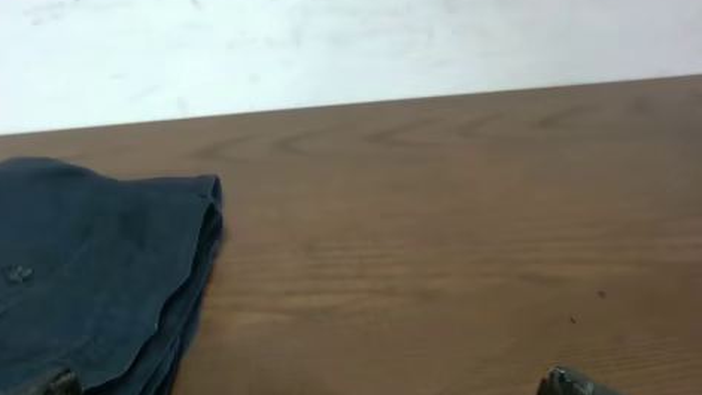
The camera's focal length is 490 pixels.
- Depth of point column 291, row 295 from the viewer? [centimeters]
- It's roughly 33.5 centimeters from the lens.
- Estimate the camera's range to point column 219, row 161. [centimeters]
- Approximately 49.1 centimeters.
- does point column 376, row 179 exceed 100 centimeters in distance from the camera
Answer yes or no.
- no
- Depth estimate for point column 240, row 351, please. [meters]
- That's 0.293 meters.
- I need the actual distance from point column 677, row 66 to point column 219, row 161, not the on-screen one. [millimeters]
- approx 629 millimeters
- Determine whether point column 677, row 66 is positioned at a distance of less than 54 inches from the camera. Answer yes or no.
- yes
